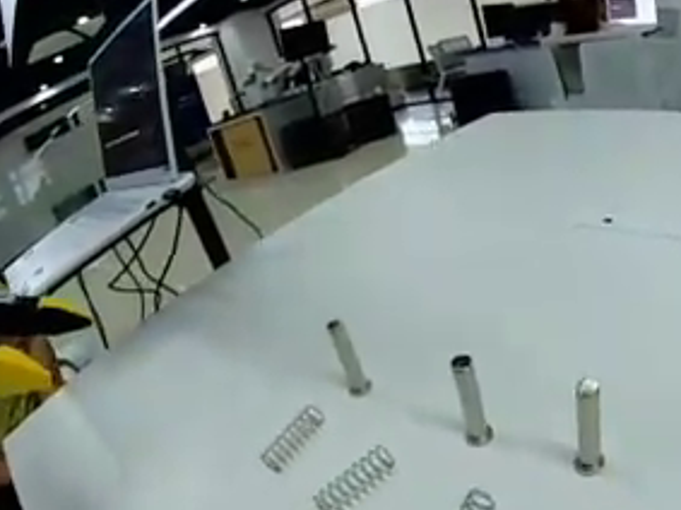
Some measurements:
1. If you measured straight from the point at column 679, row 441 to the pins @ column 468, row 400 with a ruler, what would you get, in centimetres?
12.5
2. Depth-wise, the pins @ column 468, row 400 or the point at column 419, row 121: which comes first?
pins @ column 468, row 400
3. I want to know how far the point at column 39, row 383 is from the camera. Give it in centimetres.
27.9
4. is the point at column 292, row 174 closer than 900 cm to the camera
Yes
